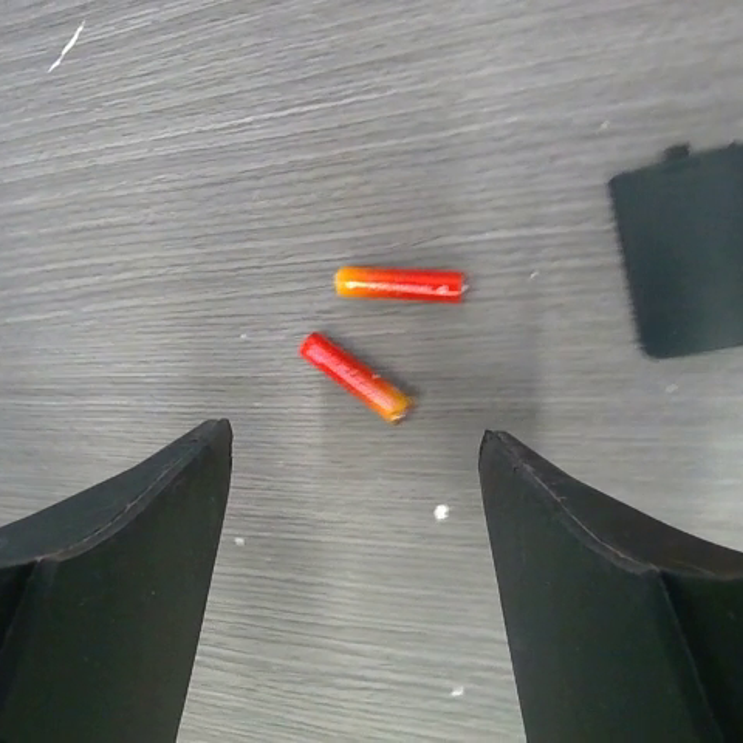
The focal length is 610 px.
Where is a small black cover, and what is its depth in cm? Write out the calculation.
Pixel: (694, 232)
Edge pixels: (678, 146), (715, 348)
Size in the image = √((715 - 678)² + (348 - 146)²) = 205 px
True size ≈ 5.9 cm
Distance = focal length × true size / size in the image = 610 × 5.9 / 205 = 17.6 cm
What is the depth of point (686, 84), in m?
0.174
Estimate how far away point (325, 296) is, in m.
0.215
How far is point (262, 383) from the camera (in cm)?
22.4
